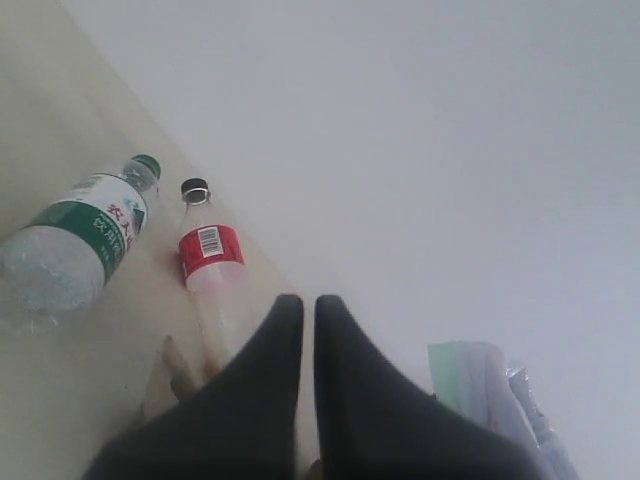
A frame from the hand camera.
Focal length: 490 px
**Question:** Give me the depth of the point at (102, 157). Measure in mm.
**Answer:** 508 mm

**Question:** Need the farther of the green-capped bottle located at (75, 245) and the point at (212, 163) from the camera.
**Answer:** the point at (212, 163)

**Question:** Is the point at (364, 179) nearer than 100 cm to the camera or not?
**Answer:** yes

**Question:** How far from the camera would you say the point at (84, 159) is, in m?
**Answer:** 0.477 m

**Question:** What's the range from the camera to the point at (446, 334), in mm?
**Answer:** 833 mm

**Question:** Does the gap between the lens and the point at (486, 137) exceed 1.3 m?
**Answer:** no

